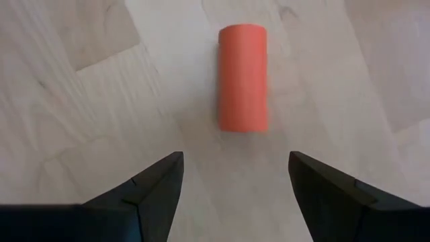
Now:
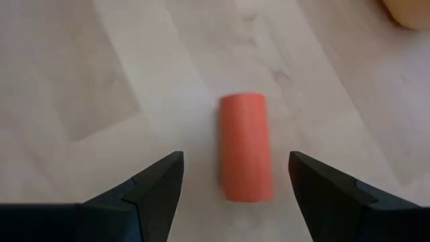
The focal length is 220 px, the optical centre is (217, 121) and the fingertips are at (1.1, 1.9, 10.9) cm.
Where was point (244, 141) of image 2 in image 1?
[240, 75]
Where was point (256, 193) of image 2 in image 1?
[250, 124]
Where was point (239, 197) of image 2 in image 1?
[234, 128]
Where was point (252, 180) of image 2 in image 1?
[247, 112]
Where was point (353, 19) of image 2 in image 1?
out of view
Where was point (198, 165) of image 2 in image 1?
[196, 101]
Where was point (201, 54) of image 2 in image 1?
out of view
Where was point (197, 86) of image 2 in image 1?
[197, 18]
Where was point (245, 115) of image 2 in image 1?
[243, 48]
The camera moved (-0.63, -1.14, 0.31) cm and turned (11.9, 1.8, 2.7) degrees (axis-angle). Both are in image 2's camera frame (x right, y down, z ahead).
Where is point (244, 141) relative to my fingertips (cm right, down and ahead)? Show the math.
In image 1: (240, 75)
Lens distortion: small
Corrected for the turn = (240, 75) rotated by (-11.9, -1.8, -2.7) degrees = (232, 121)
Shift in y = 121 - 141 = -20 px
Pixels from centre = 121 - 121 = 0 px
Depth = (focal length × move down - pixels from centre × move ahead) / shift = (220 × (-1.14) - 0 × 0.31) / (-20) = (-250.8 - 0) / (-20) = -250.8 / (-20) = 12.5 cm
Right of the camera = (x - centre x) × depth / focal length = (244 - 217) × 12.5 / 220 = 1.5 cm
Down from the camera = (y - centre y) × depth / focal length = (141 - 121) × 12.5 / 220 = 1.1 cm
From the fingertips = (right, down, depth) - fingertips = (1.5, 1.1, 12.5) - (1.1, 1.9, 10.9) = (0.4, -0.8, 1.6) cm
Between the fingers? no
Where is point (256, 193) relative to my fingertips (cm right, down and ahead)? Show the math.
In image 1: (250, 124)
Lens distortion: small
Corrected for the turn = (250, 124) rotated by (-11.9, -1.8, -2.7) degrees = (245, 169)
Shift in y = 169 - 193 = -24 px
Pixels from centre = 169 - 121 = 48 px
Depth = (focal length × move down - pixels from centre × move ahead) / shift = (220 × (-1.14) - 48 × 0.31) / (-24) = (-250.8 - 14.88) / (-24) = -265.68 / (-24) = 11.1 cm
Right of the camera = (x - centre x) × depth / focal length = (256 - 217) × 11.1 / 220 = 2.0 cm
Down from the camera = (y - centre y) × depth / focal length = (193 - 121) × 11.1 / 220 = 3.6 cm
From the fingertips = (right, down, depth) - fingertips = (2.0, 3.6, 11.1) - (1.1, 1.9, 10.9) = (0.9, 1.7, 0.2) cm
Between the fingers? maybe
